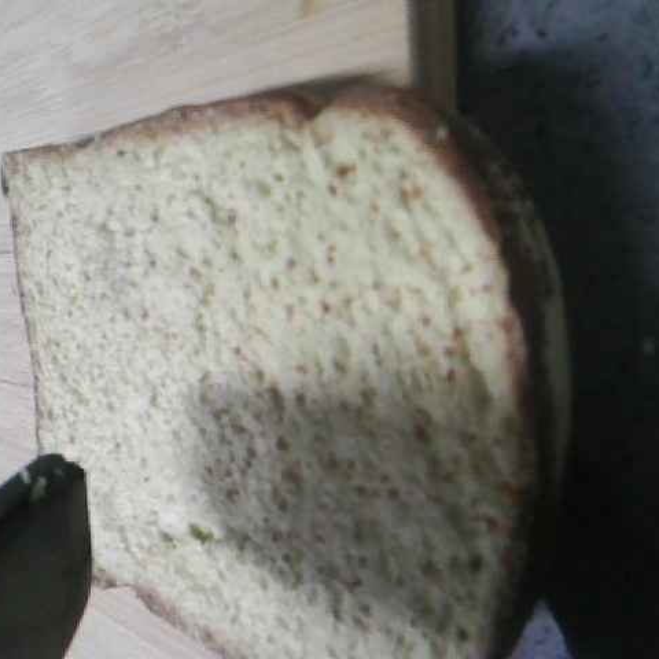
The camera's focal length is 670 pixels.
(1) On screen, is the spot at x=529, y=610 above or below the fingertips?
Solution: The spot at x=529, y=610 appears below the fingertips in the frame.
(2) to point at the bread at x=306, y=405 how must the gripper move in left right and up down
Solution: Along its own axes, the gripper should go toward the bread at x=306, y=405 by 0.0 centimeters right and 1.5 centimeters up.
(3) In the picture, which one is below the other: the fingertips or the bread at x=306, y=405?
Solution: In the picture, the fingertips are below the bread at x=306, y=405.
